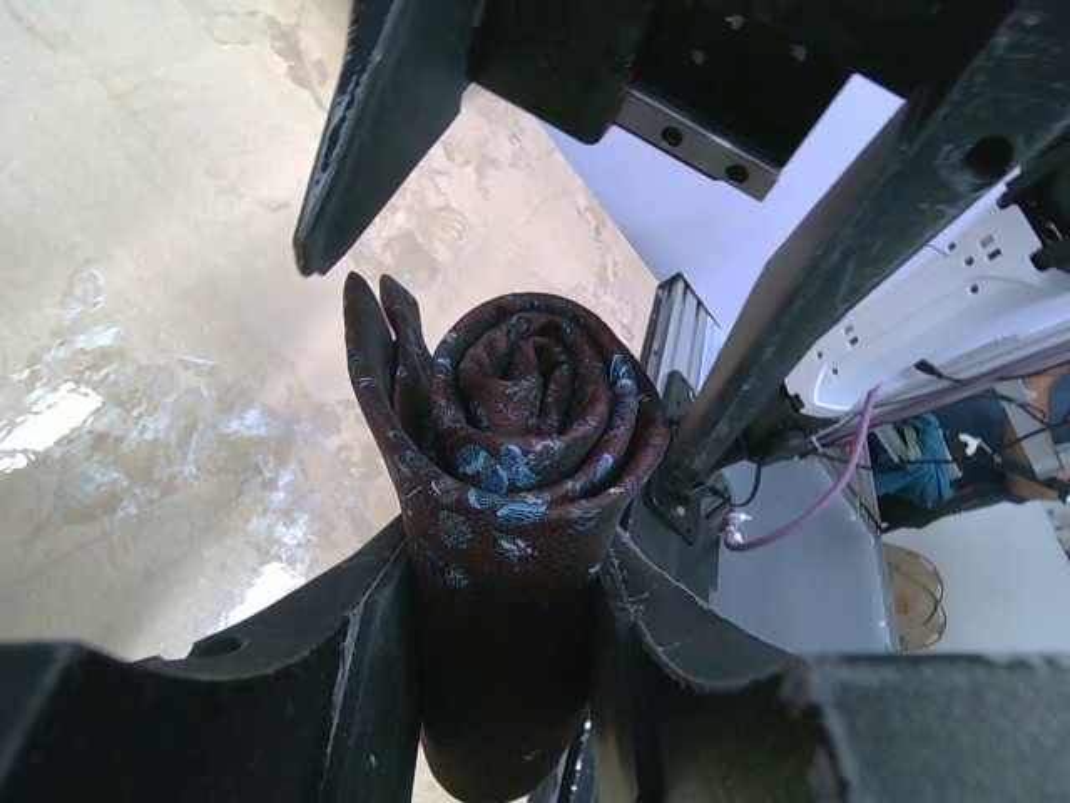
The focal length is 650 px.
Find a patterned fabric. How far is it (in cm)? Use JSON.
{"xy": [522, 435], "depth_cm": 10.5}
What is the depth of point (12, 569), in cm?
22.6
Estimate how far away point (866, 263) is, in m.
0.120
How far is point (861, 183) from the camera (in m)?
0.120
